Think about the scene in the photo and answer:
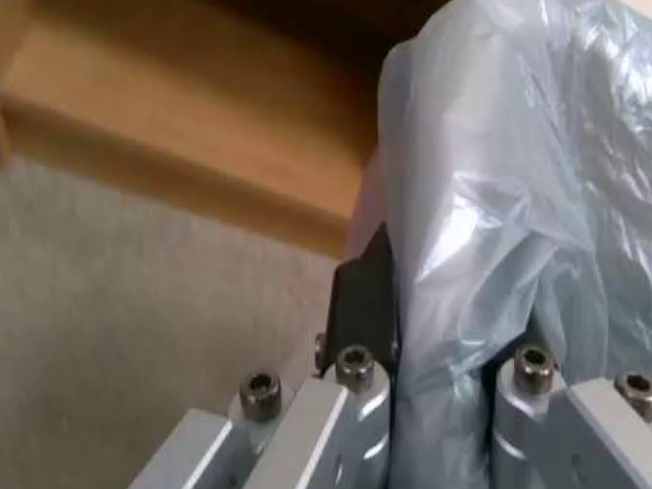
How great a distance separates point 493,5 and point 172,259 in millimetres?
407

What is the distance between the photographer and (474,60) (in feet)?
0.347

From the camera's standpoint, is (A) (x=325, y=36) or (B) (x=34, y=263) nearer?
(B) (x=34, y=263)

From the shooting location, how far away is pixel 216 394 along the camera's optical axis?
0.425 m

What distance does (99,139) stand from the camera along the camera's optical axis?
0.430 meters

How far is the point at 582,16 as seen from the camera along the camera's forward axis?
120 millimetres

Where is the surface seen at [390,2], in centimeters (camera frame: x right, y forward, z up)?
(9.2, 65.3, 25.3)

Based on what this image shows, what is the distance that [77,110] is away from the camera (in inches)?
16.62

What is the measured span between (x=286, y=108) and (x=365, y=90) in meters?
0.126

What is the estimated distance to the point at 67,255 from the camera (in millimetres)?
434

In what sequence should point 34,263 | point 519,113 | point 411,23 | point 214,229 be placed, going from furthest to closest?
point 411,23
point 214,229
point 34,263
point 519,113

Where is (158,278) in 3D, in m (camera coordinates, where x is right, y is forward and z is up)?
(-0.153, 0.456, -0.024)

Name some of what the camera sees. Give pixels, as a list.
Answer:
- garbage bag [607, 187]

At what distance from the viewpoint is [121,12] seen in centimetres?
49.7

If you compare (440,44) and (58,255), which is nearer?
(440,44)

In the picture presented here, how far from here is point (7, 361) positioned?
0.380m

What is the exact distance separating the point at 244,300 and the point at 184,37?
22.0 centimetres

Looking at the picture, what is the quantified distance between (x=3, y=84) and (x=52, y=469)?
23.1cm
